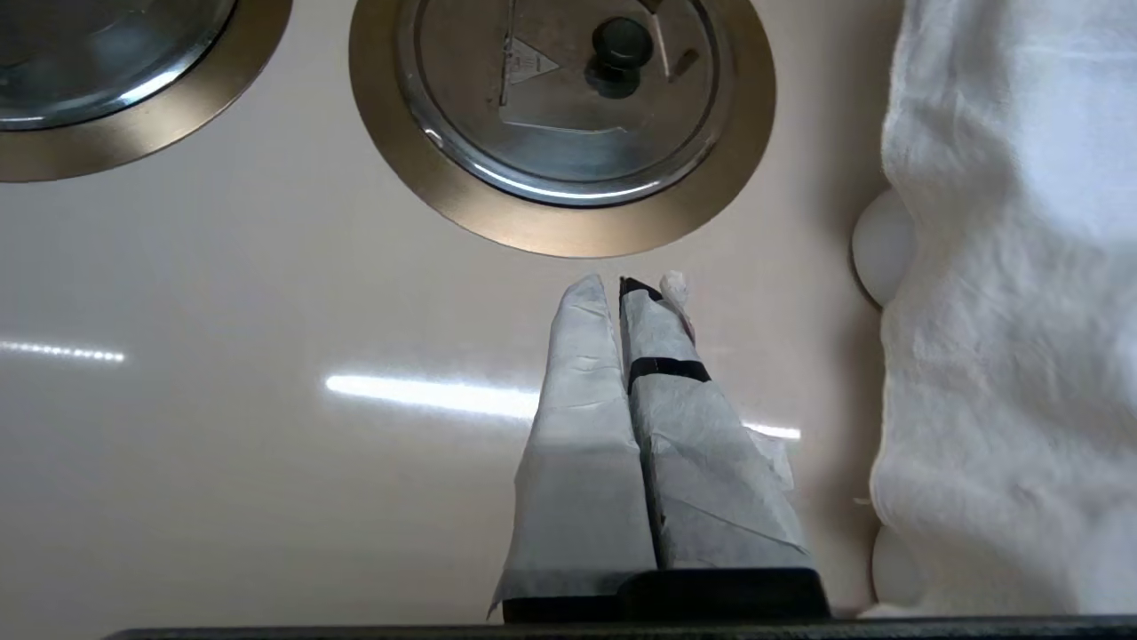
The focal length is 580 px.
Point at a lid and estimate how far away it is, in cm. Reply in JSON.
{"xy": [574, 114], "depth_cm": 41.1}
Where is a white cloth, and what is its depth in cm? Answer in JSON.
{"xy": [1005, 472], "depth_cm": 27.9}
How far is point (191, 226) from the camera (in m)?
0.361
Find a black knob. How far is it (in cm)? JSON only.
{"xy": [622, 38], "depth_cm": 40.1}
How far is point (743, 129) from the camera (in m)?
0.436
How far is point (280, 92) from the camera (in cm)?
40.1
